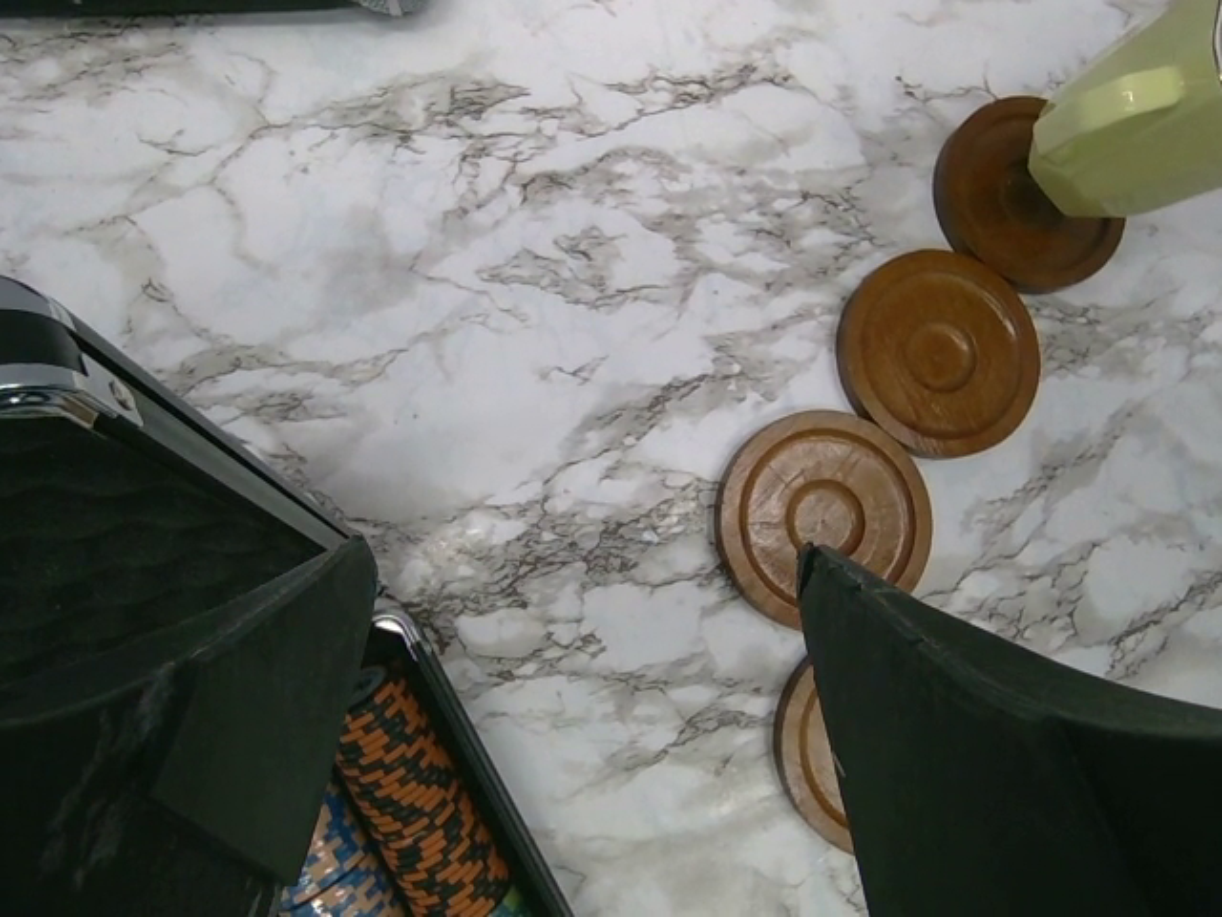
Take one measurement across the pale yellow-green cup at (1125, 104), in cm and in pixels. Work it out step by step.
Actual span ≈ 7.4 cm
Endpoints: (1125, 39), (1125, 214)
Span in the image = 214 - 39 = 175 px
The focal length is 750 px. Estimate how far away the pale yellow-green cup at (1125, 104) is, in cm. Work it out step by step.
Depth = focal length × actual span / span in the image = 750 × 7.4 / 175 = 31.7 cm
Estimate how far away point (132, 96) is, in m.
0.352
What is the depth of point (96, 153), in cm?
34.7
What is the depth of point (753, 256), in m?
0.387
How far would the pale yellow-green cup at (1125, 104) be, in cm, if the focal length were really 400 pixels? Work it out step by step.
Depth = focal length × actual span / span in the image = 400 × 7.4 / 175 = 16.9 cm
